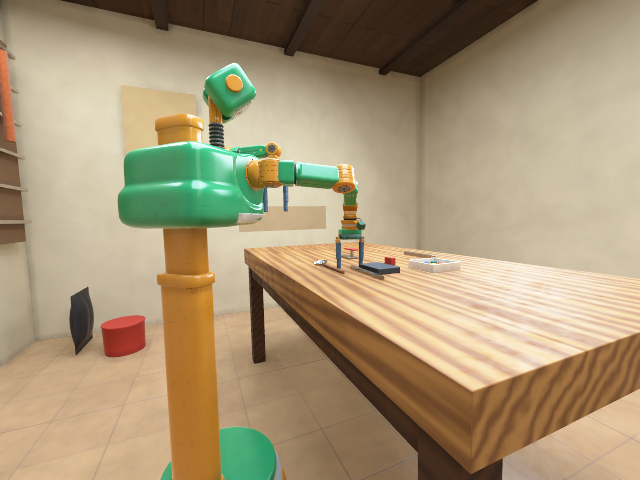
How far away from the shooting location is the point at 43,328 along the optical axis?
242.2cm

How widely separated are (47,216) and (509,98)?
13.934 ft

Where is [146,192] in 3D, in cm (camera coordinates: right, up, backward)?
(-40.6, 11.1, -66.9)

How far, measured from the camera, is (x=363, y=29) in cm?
278.5

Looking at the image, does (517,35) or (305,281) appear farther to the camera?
(517,35)

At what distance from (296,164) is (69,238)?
264.8 centimetres

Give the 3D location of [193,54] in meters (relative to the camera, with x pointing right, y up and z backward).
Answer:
(-1.208, 1.771, -2.731)

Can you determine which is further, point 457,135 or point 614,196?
point 457,135

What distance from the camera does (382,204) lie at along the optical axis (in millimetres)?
3660

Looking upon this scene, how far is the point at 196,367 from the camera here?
0.744 metres

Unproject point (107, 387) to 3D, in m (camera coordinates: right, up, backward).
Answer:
(-1.267, -0.879, -1.705)

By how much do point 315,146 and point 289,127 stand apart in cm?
35.2

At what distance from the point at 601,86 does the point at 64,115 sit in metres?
4.215

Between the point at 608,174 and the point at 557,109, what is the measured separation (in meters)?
0.675

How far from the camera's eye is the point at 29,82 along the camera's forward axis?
229.4cm

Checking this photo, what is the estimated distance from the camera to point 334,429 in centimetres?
132.4

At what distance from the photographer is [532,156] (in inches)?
100.68

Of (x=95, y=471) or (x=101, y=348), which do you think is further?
(x=101, y=348)

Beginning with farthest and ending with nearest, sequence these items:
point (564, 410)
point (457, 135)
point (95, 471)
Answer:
1. point (457, 135)
2. point (95, 471)
3. point (564, 410)

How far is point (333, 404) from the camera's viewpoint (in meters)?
1.502

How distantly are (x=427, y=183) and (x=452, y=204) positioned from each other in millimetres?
503

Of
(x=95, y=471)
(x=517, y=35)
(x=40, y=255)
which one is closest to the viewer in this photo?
(x=95, y=471)

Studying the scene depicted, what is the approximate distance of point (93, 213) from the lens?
2.506 metres
